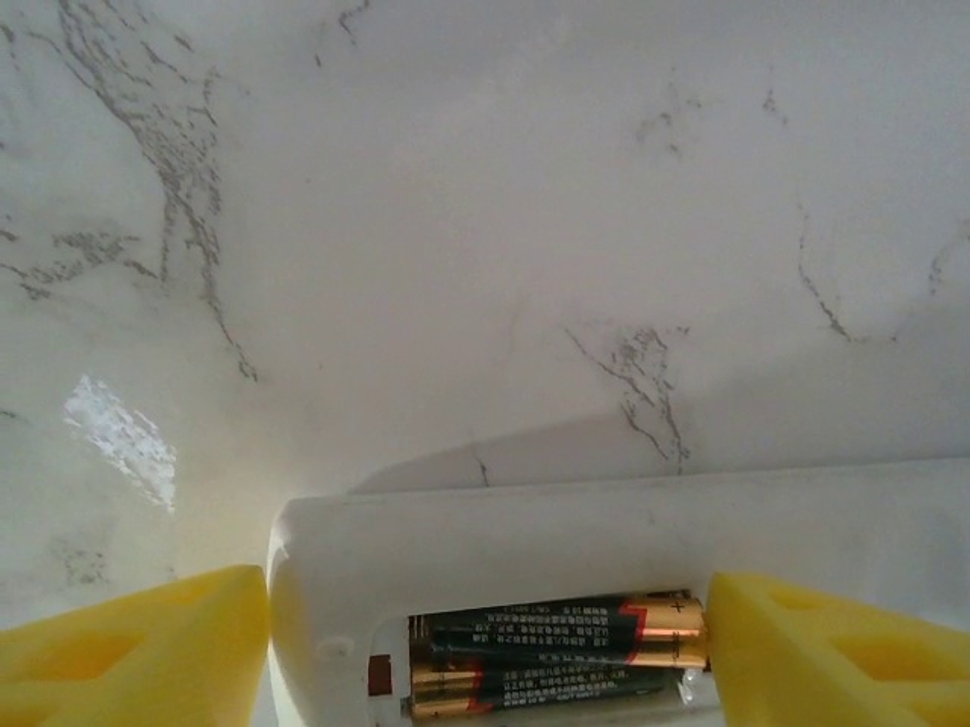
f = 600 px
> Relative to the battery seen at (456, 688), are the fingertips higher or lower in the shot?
Higher.
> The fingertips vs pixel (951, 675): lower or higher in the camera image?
Higher.
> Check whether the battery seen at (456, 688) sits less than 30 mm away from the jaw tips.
Yep.
